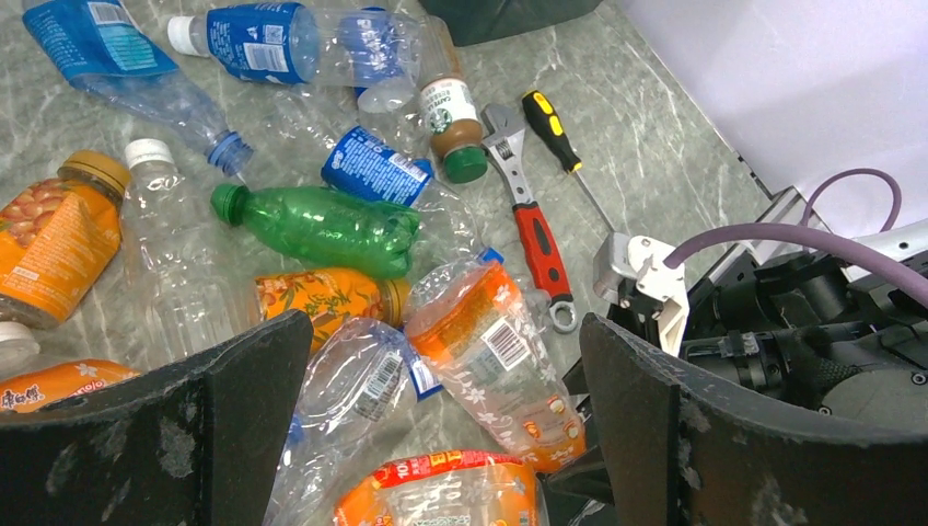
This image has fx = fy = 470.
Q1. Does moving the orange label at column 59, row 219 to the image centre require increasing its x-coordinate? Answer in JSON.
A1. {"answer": "yes"}

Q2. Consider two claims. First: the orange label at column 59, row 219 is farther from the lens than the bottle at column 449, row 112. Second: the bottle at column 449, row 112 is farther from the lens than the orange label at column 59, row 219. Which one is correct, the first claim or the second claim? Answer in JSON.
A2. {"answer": "the second claim"}

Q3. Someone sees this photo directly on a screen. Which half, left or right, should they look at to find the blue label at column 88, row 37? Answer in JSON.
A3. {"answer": "left"}

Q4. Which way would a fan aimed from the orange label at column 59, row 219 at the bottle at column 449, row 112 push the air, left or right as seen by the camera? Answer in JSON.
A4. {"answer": "right"}

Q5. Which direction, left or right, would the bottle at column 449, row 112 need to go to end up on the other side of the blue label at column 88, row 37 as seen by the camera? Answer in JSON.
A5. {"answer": "left"}

